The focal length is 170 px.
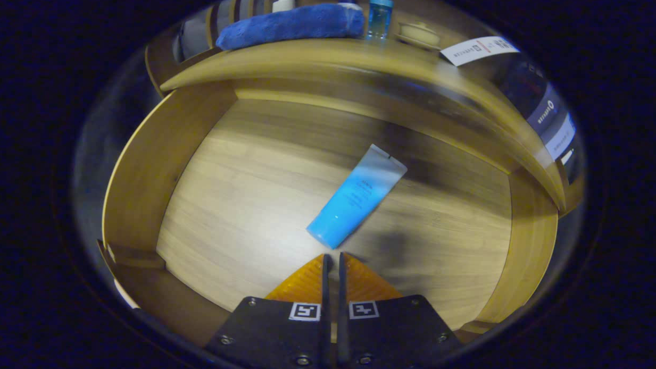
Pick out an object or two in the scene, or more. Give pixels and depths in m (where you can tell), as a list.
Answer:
- wooden drawer [149,169]
- rolled blue towel [293,25]
- white pump bottle [283,1]
- blue tube [356,198]: 0.149 m
- white card [478,50]
- small cream lidded dish [418,35]

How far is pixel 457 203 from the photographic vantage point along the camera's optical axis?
167mm

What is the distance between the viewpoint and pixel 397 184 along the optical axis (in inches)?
6.96

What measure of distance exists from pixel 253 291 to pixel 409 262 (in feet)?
0.56

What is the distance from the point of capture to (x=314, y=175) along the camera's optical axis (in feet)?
0.60

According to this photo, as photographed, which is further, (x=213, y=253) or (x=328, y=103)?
(x=328, y=103)

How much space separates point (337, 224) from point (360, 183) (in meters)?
0.04

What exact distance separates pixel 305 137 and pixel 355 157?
6.4 centimetres

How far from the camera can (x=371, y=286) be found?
0.292 feet

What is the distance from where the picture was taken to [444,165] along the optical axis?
7.16 inches

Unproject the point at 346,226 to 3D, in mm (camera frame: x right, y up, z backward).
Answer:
(15, -42, -145)

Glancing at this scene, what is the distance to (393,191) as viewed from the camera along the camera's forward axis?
6.88 inches

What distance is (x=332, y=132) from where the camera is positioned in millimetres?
198

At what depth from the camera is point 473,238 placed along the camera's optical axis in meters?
0.15

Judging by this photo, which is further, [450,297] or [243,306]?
[450,297]

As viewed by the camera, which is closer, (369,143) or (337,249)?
(337,249)

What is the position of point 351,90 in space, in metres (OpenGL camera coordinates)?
(0.026, 0.124, -0.172)

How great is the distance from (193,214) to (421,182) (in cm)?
27.5
